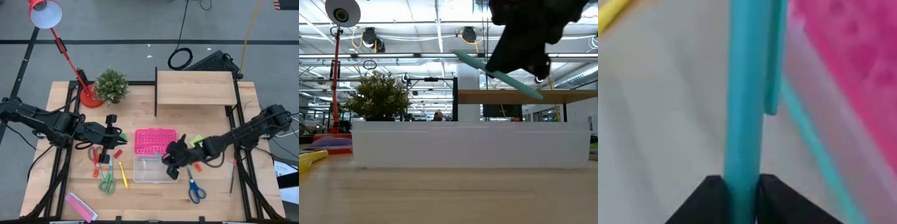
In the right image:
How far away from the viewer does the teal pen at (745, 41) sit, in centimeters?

~9.1 cm.

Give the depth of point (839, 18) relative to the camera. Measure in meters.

~0.235 m.

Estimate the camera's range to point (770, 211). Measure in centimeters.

~8.8 cm.

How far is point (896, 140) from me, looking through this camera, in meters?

~0.205 m.

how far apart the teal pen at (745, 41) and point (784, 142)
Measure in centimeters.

~13.4 cm.

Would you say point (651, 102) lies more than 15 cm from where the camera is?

Yes.

